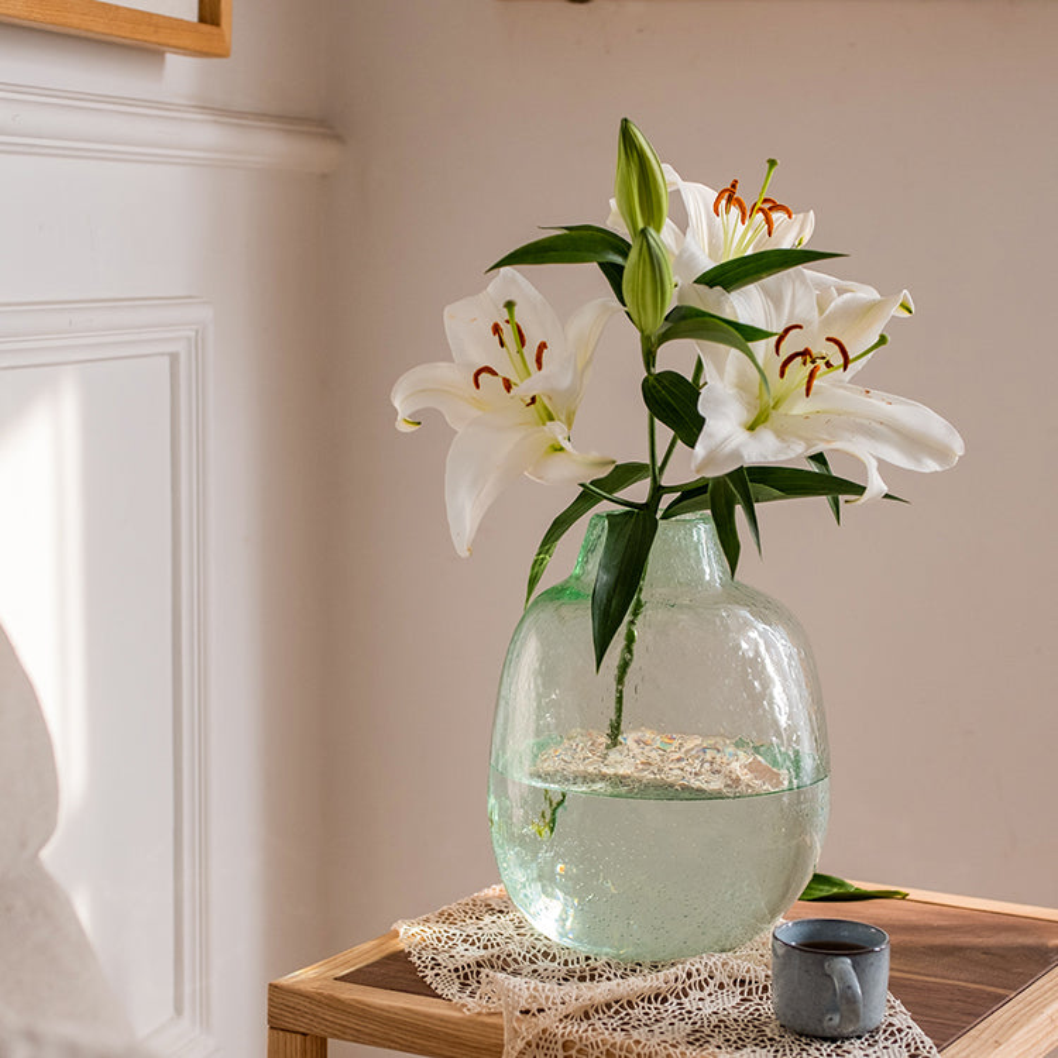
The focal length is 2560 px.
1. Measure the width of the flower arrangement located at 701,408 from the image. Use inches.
Probably around 11.9 in.
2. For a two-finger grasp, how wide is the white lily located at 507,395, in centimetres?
16.0 cm, roughly.
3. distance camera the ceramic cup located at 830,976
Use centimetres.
141.7 cm.
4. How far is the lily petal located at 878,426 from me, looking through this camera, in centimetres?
Roughly 146.0 cm from the viewpoint.
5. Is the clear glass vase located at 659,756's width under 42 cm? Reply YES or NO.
YES.
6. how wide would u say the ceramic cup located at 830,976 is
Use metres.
The ceramic cup located at 830,976: about 0.076 m.
